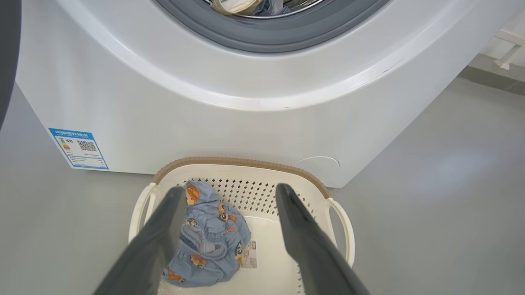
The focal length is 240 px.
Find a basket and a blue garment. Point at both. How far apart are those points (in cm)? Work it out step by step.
Basket: pixel (238, 162), depth ≈ 38.1 cm
Blue garment: pixel (211, 241), depth ≈ 37.9 cm
Difference in the image plane ≈ 13.5 cm
Depth difference = 38.1 - 37.9 = 0.2 cm
Distance = sqrt(difference in the image plane^2 + depth difference^2) = sqrt(13.5^2 + 0.2^2) = 13.5 cm
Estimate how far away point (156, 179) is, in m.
0.34
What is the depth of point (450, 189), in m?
0.60
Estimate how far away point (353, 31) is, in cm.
26.1
